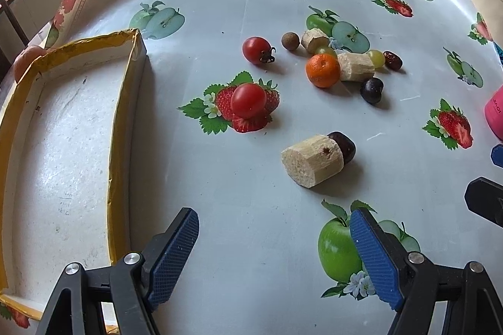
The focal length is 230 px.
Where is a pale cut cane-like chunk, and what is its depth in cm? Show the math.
Location: (313, 161)
Opposite edges: (303, 140), (323, 180)
Apparent size = √((323 - 303)² + (180 - 140)²) = 45 px
True size ≈ 3.1 cm
Depth = focal length · true size / apparent size = 230 · 3.1 / 45 = 15.8 cm
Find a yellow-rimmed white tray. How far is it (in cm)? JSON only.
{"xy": [125, 112], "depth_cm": 17.2}
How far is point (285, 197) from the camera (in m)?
0.179
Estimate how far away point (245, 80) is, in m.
0.233
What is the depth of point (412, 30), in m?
0.315
